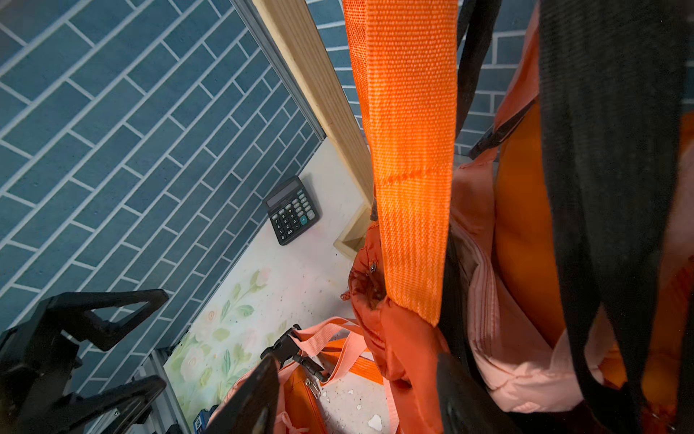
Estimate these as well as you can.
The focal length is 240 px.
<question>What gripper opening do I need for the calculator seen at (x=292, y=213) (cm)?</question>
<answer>Approximately 11.7 cm</answer>
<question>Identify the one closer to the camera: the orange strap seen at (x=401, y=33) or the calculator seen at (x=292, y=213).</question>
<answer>The orange strap</answer>
